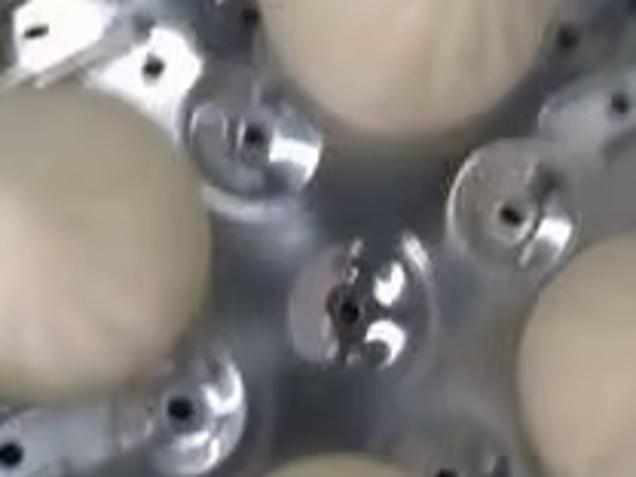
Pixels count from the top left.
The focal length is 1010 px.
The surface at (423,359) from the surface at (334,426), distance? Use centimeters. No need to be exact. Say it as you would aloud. Three centimetres.
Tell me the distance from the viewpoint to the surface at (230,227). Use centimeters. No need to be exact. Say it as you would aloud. Twenty-seven centimetres.
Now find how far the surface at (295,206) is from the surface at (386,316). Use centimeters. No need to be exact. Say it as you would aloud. Four centimetres.
